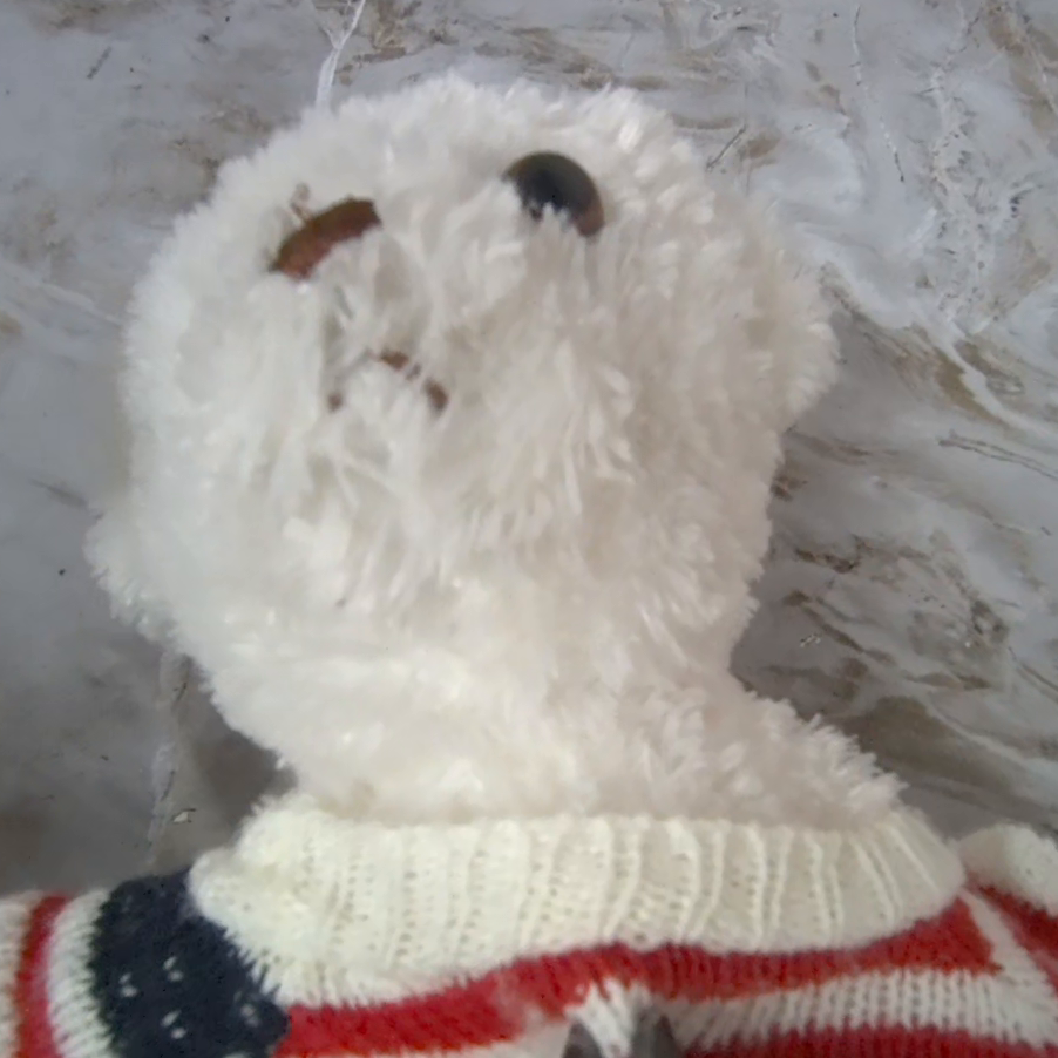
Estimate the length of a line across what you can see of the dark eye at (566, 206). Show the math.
True size ≈ 1.5 cm
Edges: (532, 154), (586, 236)
Size in pixels = √((586 − 532)² + (236 − 154)²) = 98 px
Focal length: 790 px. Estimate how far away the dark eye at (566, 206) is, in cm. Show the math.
Depth = focal length × true size ÷ size in pixels = 790 × 1.5 ÷ 98 = 12.1 cm
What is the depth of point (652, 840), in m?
0.101
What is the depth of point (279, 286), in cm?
11.1
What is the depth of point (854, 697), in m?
0.198
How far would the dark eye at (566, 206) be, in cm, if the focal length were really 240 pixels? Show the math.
Depth = focal length × true size ÷ size in pixels = 240 × 1.5 ÷ 98 = 3.7 cm
